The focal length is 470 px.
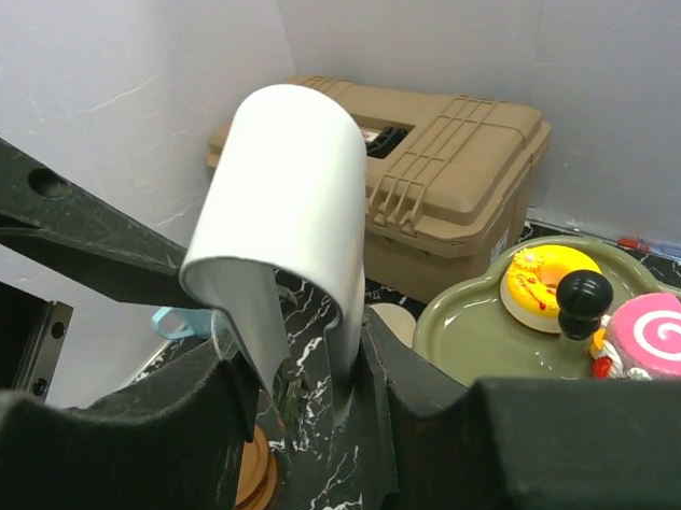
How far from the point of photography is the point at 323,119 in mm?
112

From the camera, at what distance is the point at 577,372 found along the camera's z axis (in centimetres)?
29.8

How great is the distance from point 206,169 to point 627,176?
0.608m

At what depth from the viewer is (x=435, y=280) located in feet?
1.946

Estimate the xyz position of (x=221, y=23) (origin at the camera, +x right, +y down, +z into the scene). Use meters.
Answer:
(-0.175, -0.340, 0.682)

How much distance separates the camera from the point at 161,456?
0.196 ft

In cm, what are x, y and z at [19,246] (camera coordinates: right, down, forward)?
(-8.6, -0.2, 12.3)

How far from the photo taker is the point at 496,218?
51.5 cm

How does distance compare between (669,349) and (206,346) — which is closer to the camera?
(206,346)

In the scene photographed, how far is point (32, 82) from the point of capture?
1.674 feet

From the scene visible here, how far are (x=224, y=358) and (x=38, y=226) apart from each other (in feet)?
0.206

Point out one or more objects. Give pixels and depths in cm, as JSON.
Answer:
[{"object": "pink swirl roll", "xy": [658, 335], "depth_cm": 27.3}, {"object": "yellow donut", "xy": [542, 280], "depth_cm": 31.9}, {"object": "black knob", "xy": [583, 300], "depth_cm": 25.7}]

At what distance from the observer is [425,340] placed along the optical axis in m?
0.333

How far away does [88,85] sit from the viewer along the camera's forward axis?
559 millimetres

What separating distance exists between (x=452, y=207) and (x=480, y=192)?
0.035 metres

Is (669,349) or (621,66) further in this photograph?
(621,66)

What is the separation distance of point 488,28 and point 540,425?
685mm

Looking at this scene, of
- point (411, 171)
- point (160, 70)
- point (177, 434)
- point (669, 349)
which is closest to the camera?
point (177, 434)
